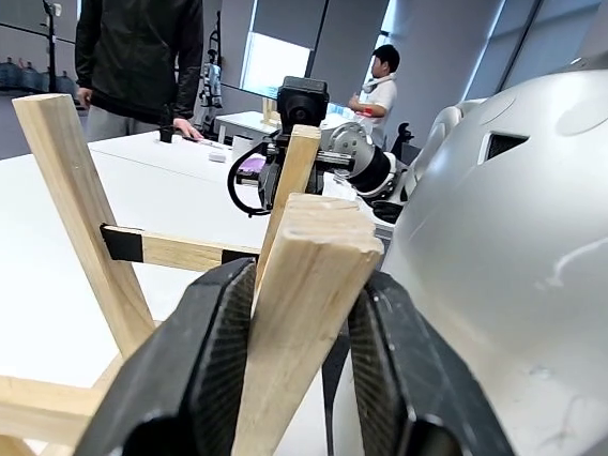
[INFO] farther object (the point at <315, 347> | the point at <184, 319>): The point at <315, 347>
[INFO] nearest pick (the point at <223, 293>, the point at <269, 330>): The point at <223, 293>
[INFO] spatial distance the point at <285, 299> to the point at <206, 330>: 3.0 centimeters
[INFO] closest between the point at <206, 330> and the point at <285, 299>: The point at <206, 330>
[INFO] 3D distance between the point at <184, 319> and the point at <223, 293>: 1.0 centimeters
